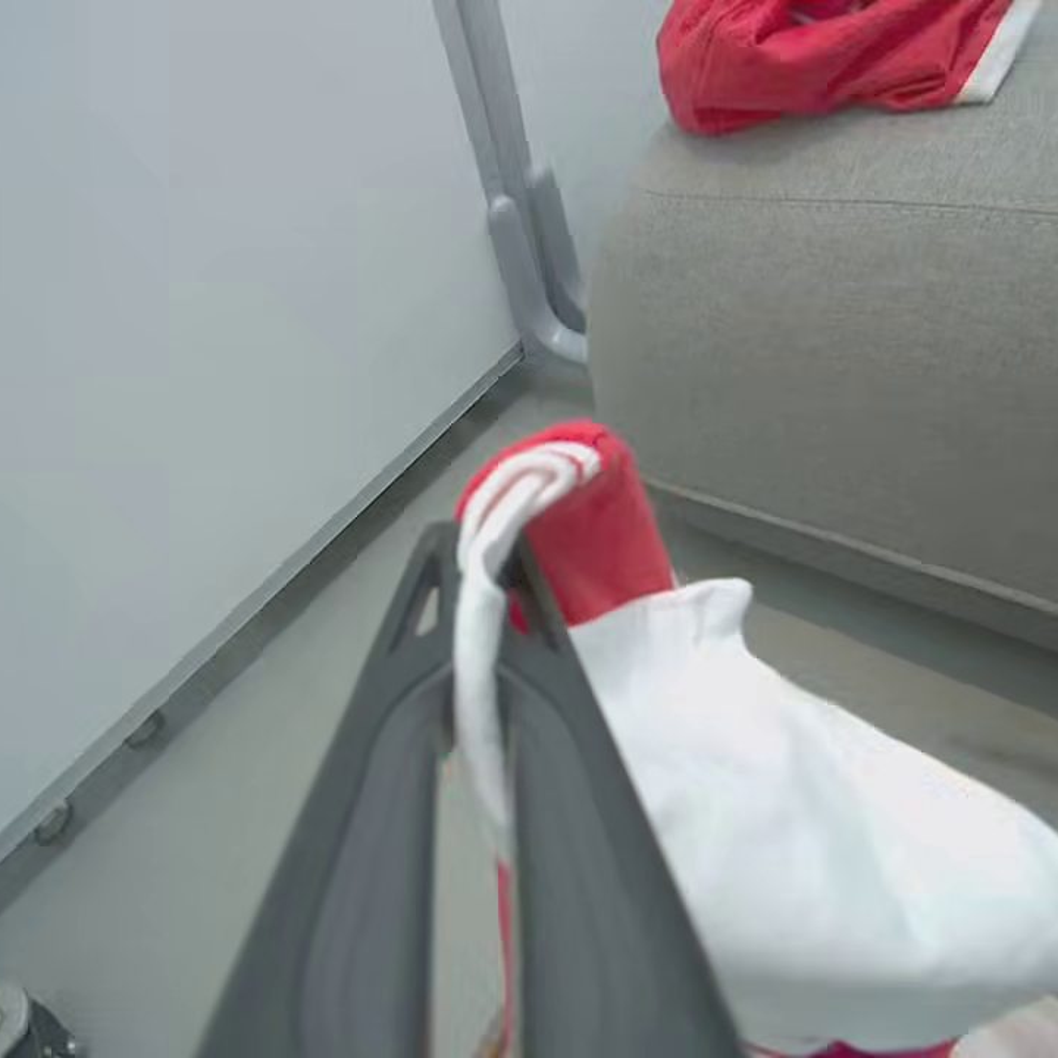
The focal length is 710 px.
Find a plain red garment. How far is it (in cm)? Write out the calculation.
Pixel: (767, 60)
Endpoints: (660, 67), (974, 67)
Size in the image = 974 - 660 = 314 px
Physical size ≈ 16.0 cm
Depth = focal length · physical size / size in the image = 710 · 16.0 / 314 = 36.2 cm
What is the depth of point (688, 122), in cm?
42.2
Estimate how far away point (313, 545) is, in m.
0.679
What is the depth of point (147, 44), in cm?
45.1
